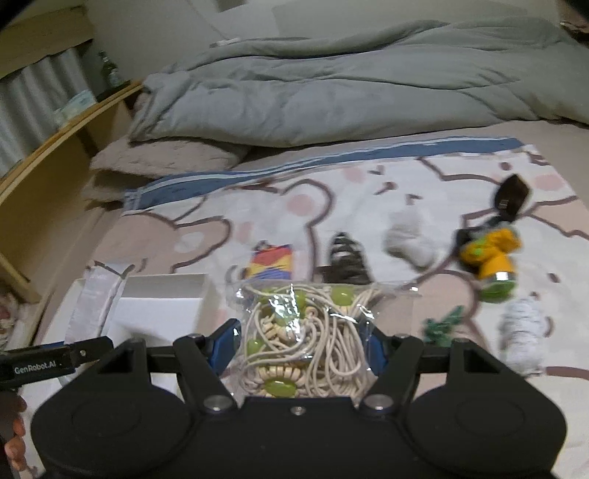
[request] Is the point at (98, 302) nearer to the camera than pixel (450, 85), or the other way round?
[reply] the point at (98, 302)
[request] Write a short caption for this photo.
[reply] A black gripper holds a clear bag of cord above a bed scattered with small objects.
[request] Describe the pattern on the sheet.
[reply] It is pale with large cartoon-like shapes in brown outlines and pinkish patches.
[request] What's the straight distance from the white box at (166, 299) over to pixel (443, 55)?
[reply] 0.861 metres
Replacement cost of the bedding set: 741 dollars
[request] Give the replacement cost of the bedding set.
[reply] 741 dollars
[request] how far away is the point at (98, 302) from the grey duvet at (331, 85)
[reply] 0.665 metres
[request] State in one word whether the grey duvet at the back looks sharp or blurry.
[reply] Blurry
